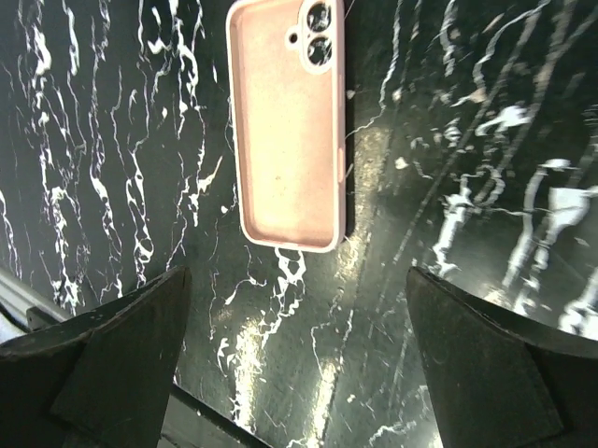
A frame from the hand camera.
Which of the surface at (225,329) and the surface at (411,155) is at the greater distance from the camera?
The surface at (225,329)
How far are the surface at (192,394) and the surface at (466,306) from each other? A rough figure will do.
324 millimetres
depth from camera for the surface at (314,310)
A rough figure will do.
254 millimetres
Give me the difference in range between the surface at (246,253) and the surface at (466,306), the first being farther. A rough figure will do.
174 millimetres
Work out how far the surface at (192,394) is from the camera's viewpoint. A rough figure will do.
351 millimetres
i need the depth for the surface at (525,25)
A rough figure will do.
160 millimetres
